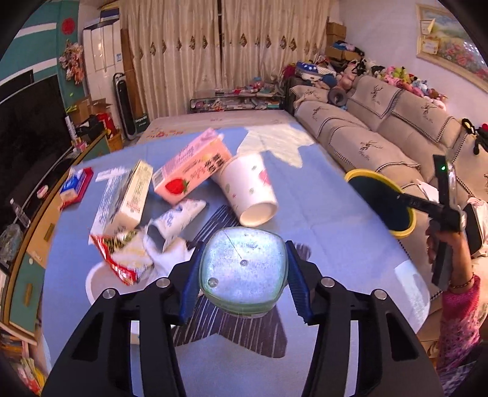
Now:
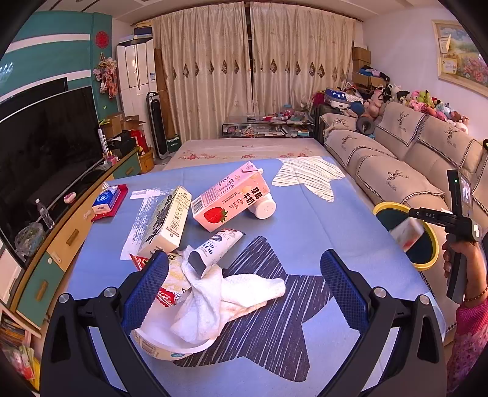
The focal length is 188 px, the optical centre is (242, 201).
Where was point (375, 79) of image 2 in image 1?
[349, 54]
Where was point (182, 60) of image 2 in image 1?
[150, 38]
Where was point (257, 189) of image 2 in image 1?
[218, 156]
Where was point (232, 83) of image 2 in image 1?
[201, 58]
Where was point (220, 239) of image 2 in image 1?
[180, 210]
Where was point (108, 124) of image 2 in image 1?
[75, 111]
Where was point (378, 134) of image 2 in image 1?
[351, 106]
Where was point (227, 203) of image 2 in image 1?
[187, 173]
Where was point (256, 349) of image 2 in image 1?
[228, 325]
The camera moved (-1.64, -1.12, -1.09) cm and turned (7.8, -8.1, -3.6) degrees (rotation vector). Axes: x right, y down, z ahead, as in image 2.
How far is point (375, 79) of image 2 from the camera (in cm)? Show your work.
Match in image 1: (349, 54)
Lens distortion: too large to triangulate
Depth by eye ~ 155.0 cm
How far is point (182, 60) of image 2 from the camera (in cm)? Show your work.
Match in image 1: (150, 38)
Lens distortion: too large to triangulate
Depth by eye ~ 204.8 cm
